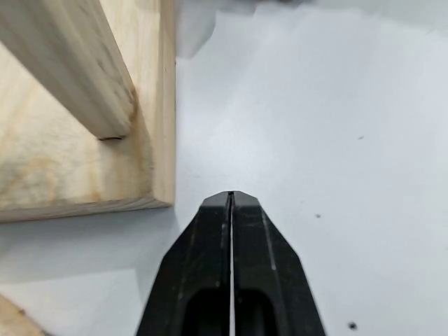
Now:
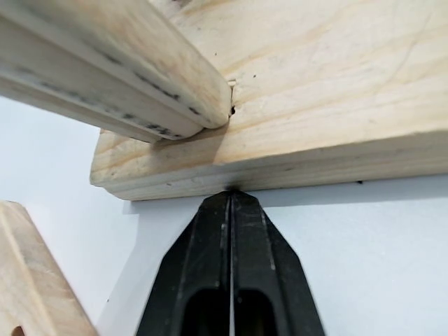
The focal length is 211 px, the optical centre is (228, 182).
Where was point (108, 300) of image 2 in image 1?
out of view
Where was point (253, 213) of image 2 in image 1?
on the gripper
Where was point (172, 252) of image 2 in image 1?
on the gripper
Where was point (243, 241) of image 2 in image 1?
on the gripper
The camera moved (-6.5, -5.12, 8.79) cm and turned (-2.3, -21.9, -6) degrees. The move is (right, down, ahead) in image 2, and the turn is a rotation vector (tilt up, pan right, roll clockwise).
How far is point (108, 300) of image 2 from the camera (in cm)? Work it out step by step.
Match in image 1: out of view, so can't triangulate
Depth ~ 10.4 cm
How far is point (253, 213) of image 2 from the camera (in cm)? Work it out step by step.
Match in image 1: it moves with the camera, so can't triangulate
Depth ~ 7.2 cm
